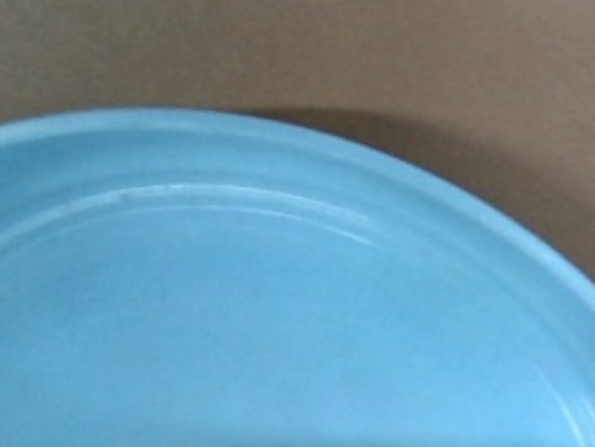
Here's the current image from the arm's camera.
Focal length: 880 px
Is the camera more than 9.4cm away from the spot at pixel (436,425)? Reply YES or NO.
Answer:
YES
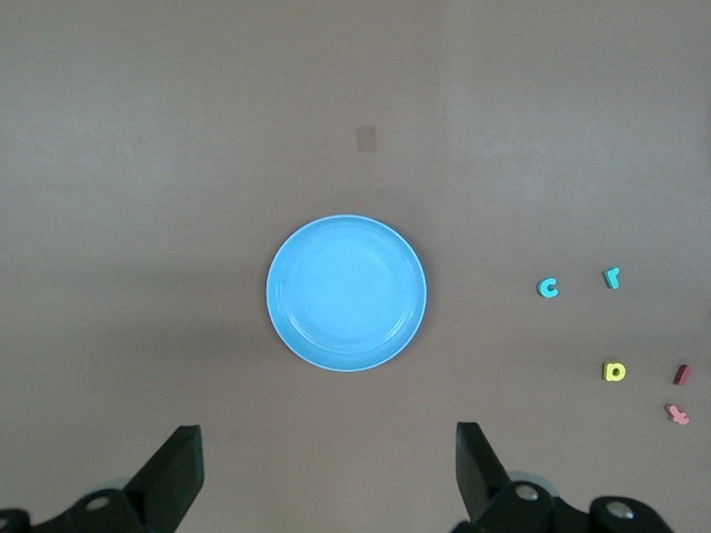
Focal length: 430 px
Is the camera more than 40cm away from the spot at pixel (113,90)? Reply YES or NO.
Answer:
YES
